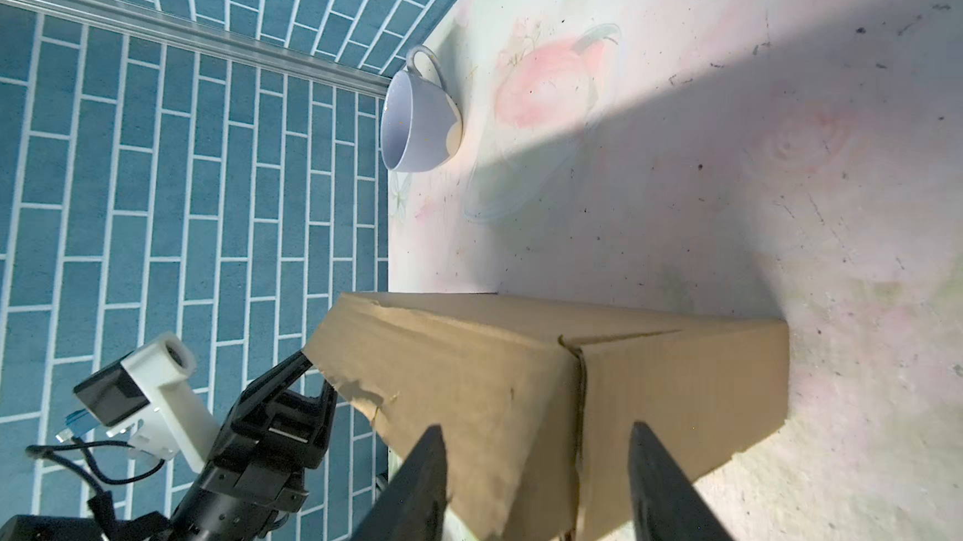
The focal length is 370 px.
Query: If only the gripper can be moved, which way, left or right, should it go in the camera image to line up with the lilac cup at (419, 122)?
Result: left
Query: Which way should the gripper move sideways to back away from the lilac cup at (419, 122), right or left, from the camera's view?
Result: right
